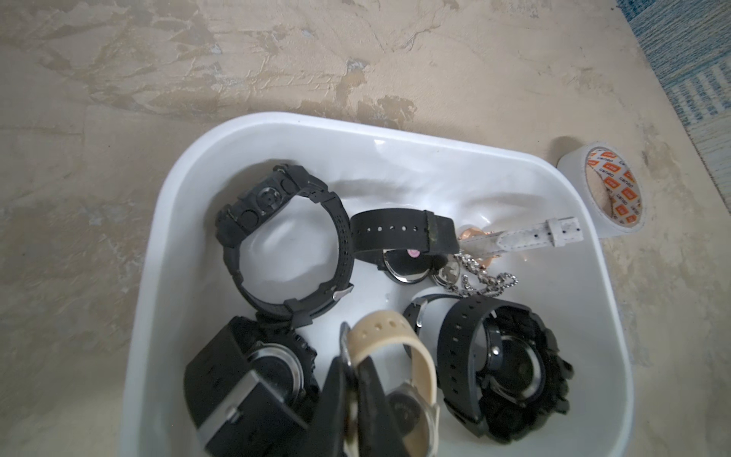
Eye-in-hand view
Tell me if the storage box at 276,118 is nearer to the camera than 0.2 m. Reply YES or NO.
YES
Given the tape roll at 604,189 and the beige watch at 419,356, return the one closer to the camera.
beige watch
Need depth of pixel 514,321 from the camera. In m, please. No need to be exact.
0.16
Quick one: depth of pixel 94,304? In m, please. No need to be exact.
0.13
